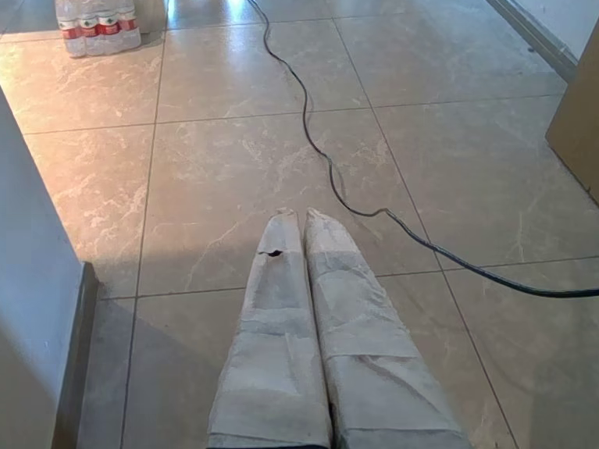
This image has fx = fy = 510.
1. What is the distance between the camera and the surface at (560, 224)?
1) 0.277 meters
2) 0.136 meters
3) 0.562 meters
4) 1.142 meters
4)
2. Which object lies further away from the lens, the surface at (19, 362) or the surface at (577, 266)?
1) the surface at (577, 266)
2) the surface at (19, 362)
1)
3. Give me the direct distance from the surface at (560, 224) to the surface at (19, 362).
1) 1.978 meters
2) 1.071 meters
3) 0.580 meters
2)
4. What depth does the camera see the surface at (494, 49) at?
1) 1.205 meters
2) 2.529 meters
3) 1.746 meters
3)
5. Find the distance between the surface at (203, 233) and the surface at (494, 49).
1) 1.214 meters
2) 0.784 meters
1)
